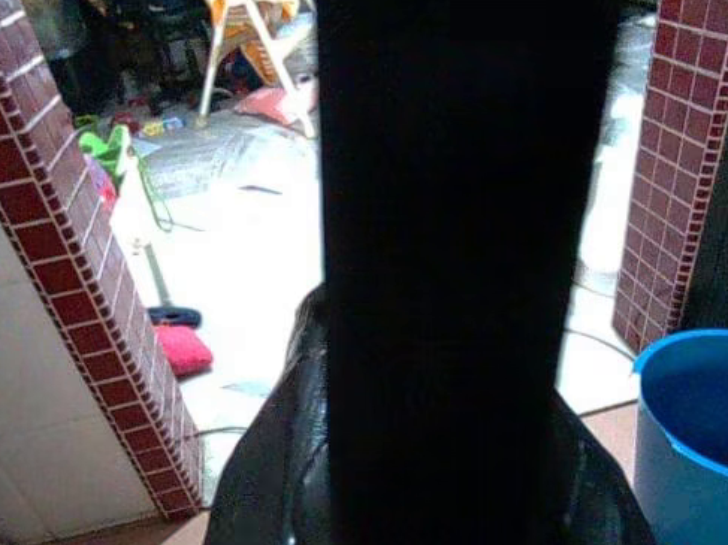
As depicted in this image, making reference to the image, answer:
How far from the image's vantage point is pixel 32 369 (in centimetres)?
81.5

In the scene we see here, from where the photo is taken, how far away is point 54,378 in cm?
82.9

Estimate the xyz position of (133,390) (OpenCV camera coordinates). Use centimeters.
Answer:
(-32.8, 16.8, 85.3)

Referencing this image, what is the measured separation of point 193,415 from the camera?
1206 mm

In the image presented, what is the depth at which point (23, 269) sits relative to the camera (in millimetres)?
733

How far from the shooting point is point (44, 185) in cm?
68.4

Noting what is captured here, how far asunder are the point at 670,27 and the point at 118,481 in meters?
1.10

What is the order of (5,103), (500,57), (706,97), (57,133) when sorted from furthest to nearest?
(706,97) → (57,133) → (5,103) → (500,57)

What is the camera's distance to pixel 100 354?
0.81m

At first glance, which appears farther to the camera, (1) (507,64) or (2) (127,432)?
(2) (127,432)

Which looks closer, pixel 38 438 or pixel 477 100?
pixel 477 100

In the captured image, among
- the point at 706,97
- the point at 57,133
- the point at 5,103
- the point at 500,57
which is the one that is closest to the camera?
the point at 500,57

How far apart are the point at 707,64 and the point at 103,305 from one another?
88.1 cm

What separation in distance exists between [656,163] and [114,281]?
865mm

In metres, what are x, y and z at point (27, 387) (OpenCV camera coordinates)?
(-0.468, 0.160, 0.830)

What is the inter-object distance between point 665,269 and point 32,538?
3.812 ft

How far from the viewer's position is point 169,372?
1.03 metres

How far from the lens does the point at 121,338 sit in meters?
0.81

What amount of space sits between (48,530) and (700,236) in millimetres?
1167

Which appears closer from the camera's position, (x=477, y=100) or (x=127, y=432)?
(x=477, y=100)

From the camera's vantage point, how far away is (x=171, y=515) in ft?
3.32

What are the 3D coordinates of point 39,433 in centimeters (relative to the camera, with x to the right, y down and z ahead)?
(-47.8, 23.8, 87.6)

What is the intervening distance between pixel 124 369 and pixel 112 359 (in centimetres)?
2.4
